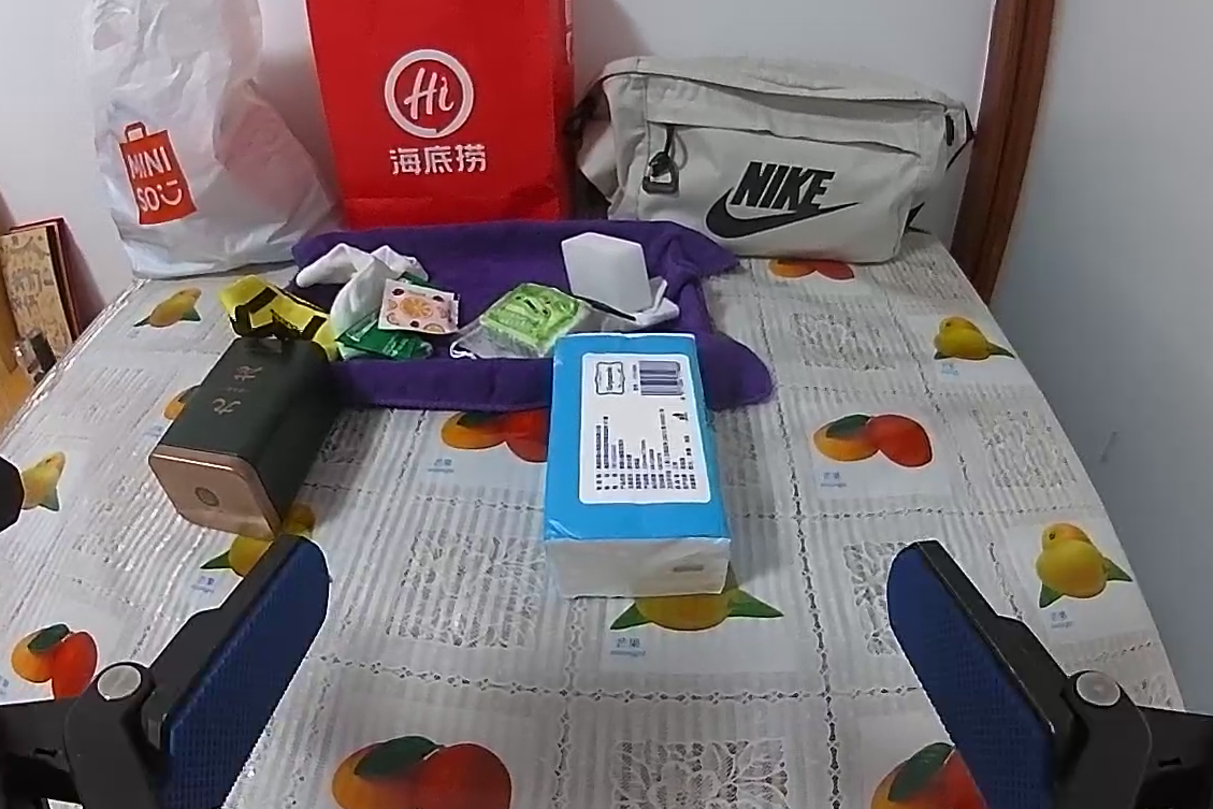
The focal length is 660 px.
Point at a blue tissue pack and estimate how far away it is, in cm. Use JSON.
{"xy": [634, 521], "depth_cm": 30.6}
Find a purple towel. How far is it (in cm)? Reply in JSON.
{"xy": [473, 259], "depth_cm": 60.1}
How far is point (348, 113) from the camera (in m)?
0.569
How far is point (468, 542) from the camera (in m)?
0.363
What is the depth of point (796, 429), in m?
0.435
